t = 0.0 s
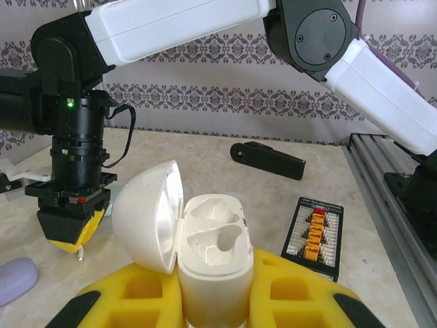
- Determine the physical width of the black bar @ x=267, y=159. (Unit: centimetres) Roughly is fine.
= 5
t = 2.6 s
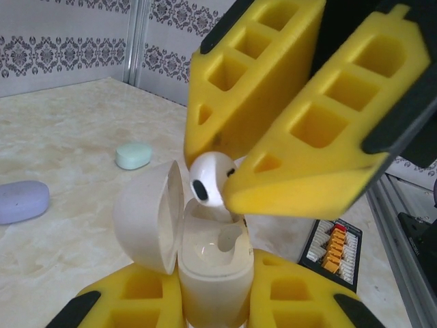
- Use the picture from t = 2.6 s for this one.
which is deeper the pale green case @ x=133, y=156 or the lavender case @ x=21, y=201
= pale green case
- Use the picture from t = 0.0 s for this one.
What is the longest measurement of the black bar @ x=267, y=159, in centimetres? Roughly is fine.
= 16
